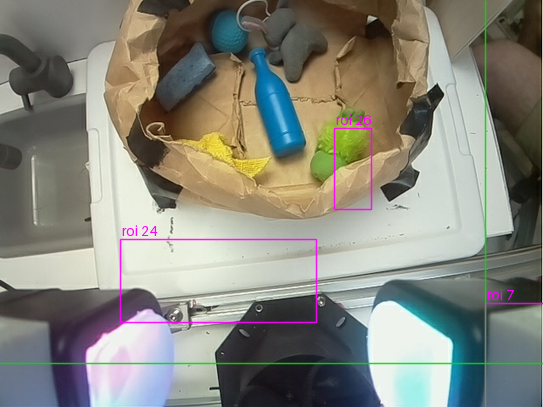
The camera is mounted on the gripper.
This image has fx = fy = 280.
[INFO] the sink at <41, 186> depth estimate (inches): 15.0
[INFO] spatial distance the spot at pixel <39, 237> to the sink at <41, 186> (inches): 2.9
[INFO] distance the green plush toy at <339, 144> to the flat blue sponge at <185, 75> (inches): 6.6
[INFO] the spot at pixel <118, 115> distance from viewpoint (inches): 7.2
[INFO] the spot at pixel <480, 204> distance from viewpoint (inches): 10.9
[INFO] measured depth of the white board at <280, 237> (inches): 11.1
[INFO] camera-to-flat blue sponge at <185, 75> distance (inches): 11.0
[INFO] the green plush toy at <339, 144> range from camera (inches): 9.8
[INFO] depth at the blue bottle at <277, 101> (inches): 10.3
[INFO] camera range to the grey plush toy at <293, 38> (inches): 10.6
